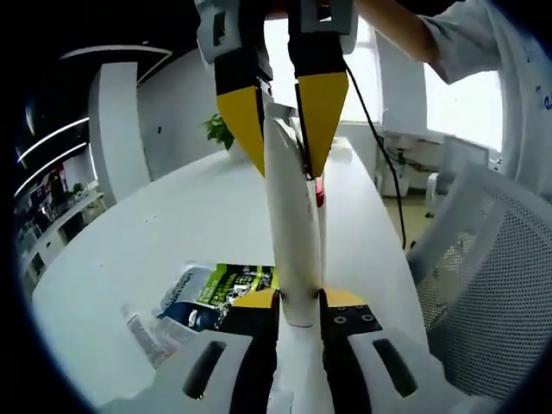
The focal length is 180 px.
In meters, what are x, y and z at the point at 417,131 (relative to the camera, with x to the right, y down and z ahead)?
(1.630, -1.059, 1.814)

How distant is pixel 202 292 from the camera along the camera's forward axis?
19.8 centimetres

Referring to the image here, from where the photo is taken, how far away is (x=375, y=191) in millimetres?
432

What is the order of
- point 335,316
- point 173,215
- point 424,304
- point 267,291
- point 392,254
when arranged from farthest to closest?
point 173,215 → point 392,254 → point 424,304 → point 267,291 → point 335,316

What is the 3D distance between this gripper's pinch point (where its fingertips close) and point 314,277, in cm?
2.4

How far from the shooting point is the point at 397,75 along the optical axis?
5.026ft

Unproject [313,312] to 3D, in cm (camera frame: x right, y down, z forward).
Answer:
(1.6, 8.0, 13.0)

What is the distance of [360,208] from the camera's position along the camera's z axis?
0.365 meters

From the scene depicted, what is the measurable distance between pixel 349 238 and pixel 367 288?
0.103 m

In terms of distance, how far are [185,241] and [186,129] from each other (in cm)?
264.3

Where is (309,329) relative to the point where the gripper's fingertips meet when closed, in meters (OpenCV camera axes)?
(0.018, 0.068, 0.033)

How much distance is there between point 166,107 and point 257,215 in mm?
3015

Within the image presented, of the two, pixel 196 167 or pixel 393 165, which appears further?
pixel 393 165

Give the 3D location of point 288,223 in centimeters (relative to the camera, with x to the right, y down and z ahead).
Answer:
(-0.2, 0.6, 8.8)

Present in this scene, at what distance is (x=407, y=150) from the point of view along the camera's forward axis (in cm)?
177.6

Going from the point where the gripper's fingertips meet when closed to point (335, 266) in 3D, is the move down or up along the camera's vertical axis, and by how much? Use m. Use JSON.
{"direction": "down", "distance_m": 0.022}

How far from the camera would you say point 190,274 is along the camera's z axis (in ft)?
0.747

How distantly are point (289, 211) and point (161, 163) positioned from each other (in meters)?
3.349

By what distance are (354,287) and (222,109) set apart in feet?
0.709

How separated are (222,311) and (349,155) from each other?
82.4cm

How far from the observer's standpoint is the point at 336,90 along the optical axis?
5.8 centimetres

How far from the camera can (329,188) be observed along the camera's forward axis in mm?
475

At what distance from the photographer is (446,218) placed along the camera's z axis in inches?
6.78

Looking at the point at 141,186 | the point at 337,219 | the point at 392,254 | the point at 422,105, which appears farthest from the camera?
the point at 141,186

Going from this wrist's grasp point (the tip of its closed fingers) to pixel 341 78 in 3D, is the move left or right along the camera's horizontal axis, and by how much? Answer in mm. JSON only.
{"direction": "right", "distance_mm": 22}

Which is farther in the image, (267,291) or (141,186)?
(141,186)
